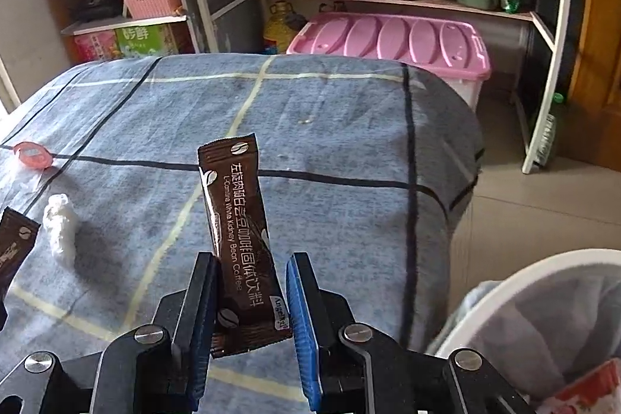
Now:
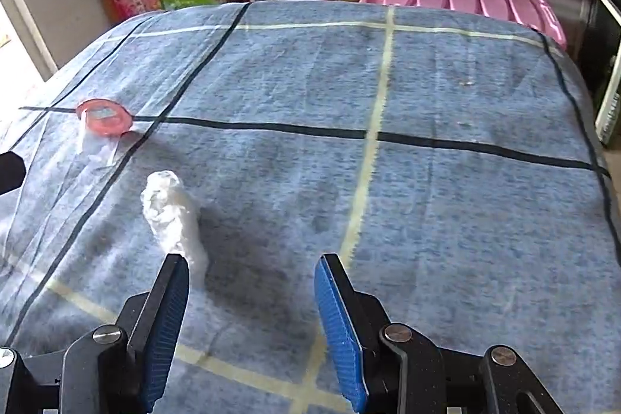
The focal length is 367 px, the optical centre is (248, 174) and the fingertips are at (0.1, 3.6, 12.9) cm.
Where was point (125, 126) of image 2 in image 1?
[47, 163]
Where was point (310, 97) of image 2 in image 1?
[176, 140]
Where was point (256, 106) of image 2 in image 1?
[137, 147]
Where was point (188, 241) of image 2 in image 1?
[63, 240]
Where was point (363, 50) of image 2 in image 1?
[231, 98]
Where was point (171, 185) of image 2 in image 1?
[62, 203]
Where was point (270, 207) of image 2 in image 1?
[125, 220]
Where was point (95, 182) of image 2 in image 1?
[23, 203]
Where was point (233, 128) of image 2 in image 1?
[118, 164]
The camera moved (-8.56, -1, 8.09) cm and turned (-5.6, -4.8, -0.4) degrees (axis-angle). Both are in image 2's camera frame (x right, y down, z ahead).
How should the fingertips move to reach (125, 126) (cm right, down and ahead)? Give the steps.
Match in image 1: (47, 163)
Lens distortion: too large to triangulate
Estimated depth ≈ 28.1 cm
Right of the camera ≈ -9.9 cm
Down from the camera ≈ -3.8 cm
From the fingertips = (right, down, depth) - fingertips = (-9.9, -3.8, 28.1) - (0.1, 3.6, 12.9) = (-10.0, -7.4, 15.2) cm
Would the fingertips close on that exact spot? no
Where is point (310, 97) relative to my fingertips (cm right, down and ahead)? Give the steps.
Match in image 1: (176, 140)
Lens distortion: small
With the camera's turn undone = (176, 140) rotated by (5.6, 4.8, 0.4) degrees = (207, 104)
Shift in x = 207 - 310 = -103 px
Pixels from centre = 207 - 248 = -41 px
Depth = (focal length × move right - pixels from centre × move ahead) / shift = (367 × (-8.56) - (-41) × 8.09) / (-103) = (-3141.52 - (-331.69)) / (-103) = -2809.83 / (-103) = 27.3 cm
Right of the camera ≈ 4.7 cm
Down from the camera ≈ -5.9 cm
From the fingertips = (right, down, depth) - fingertips = (4.7, -5.9, 27.3) - (0.1, 3.6, 12.9) = (4.6, -9.5, 14.4) cm
Would the fingertips close on that exact spot? no
